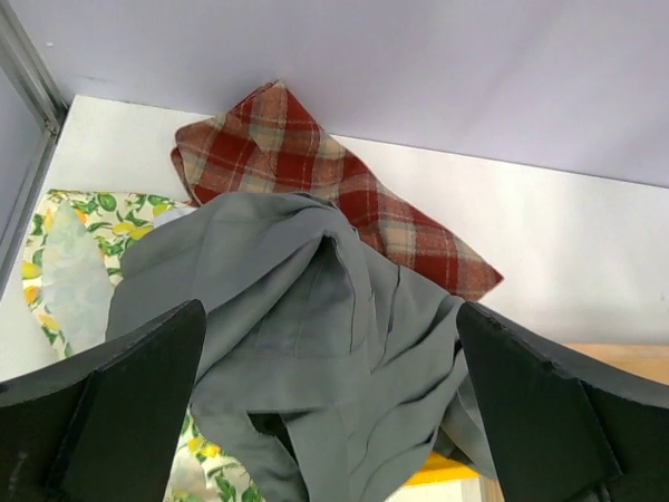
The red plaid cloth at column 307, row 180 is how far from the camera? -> Around 586 mm
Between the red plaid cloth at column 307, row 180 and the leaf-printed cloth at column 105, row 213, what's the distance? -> Around 247 mm
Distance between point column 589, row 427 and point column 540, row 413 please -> Around 18 mm
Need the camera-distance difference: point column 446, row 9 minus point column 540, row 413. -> Around 348 mm
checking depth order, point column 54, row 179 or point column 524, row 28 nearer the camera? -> Point column 524, row 28
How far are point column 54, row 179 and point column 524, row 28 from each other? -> Around 572 mm
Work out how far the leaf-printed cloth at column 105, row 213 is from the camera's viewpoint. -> Around 474 mm
